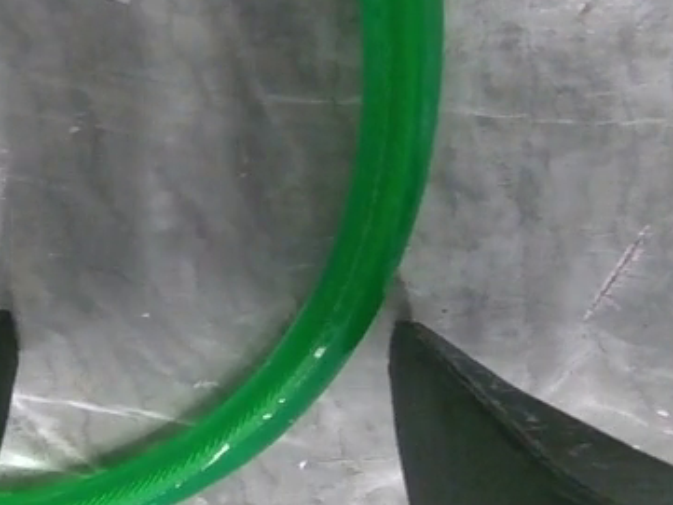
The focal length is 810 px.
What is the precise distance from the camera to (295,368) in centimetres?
15.1

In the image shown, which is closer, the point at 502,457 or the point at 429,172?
the point at 502,457

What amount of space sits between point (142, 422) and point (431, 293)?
64 millimetres

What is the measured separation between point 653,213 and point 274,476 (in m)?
0.091

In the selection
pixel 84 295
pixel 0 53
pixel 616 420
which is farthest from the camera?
pixel 616 420

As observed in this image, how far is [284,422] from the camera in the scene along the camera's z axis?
156mm

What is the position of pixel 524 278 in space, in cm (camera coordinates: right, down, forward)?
(3.3, 0.5, 14.9)

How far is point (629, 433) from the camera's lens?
0.567 ft

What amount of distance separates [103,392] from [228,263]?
0.131 feet

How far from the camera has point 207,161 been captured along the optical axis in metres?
0.131

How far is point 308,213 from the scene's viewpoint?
139mm

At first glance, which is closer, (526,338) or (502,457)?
(502,457)

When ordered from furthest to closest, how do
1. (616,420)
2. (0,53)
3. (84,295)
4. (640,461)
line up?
(616,420) → (84,295) → (0,53) → (640,461)

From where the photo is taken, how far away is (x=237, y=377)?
0.157 meters

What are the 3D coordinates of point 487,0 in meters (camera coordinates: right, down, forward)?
(0.022, -0.037, 0.122)

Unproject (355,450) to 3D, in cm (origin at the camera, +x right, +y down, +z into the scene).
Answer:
(0.3, 4.1, 17.0)

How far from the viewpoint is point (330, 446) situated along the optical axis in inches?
6.65

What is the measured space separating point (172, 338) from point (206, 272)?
1.6 cm

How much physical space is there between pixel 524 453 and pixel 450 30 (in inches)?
2.56

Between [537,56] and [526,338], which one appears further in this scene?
[526,338]

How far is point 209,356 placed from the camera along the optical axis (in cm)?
15.4

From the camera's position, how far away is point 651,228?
146 mm

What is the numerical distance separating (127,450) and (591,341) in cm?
9.5
